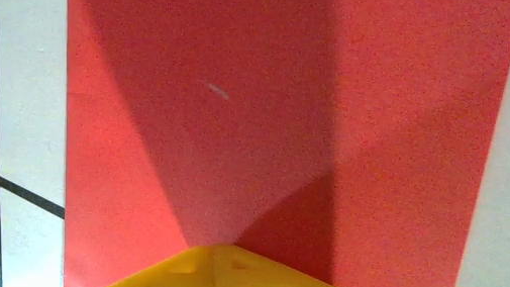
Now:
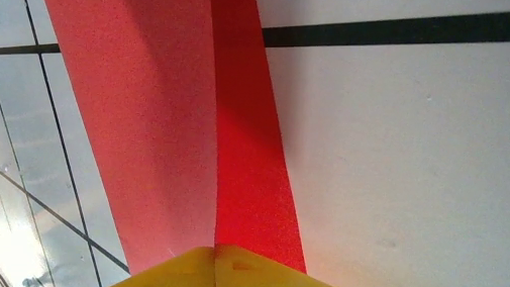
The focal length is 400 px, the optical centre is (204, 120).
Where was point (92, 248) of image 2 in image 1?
[0, 191]
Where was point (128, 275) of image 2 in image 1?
[67, 226]
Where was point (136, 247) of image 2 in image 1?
[107, 173]
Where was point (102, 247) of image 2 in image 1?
[22, 187]
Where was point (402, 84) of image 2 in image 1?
out of view
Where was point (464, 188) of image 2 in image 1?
out of view
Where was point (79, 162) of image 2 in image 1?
[19, 52]
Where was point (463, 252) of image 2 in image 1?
out of view
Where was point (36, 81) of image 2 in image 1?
out of view
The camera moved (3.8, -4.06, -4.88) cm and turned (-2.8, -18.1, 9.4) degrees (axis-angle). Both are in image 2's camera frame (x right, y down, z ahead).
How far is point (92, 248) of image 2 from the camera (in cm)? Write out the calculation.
Same point in image 1: (0, 191)
Lens distortion: small
Without the rotation = (0, 191) rotated by (2.8, 18.1, -9.4) degrees = (153, 184)
Disparity in y = 184 − 248 = -64 px
Pixels from centre = 184 − 120 = 64 px
Depth = (focal length × move down − pixels from centre × move ahead) / disparity = (400 × (-4.06) − 64 × (-4.88)) / (-64) = (-1624 − (-312.32)) / (-64) = -1311.68 / (-64) = 20.5 cm
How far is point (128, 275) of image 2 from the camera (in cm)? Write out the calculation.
Same point in image 1: (67, 226)
Lens distortion: small
Without the rotation = (67, 226) rotated by (2.8, 18.1, -9.4) degrees = (215, 210)
Disparity in x = 215 − 128 = 87 px
Pixels from centre = 215 − 204 = 11 px
Depth = (focal length × move right − pixels from centre × move ahead) / disparity = (400 × 3.8 − 11 × (-4.88)) / 87 = (1520 − (-53.68)) / 87 = 1573.68 / 87 = 18.1 cm
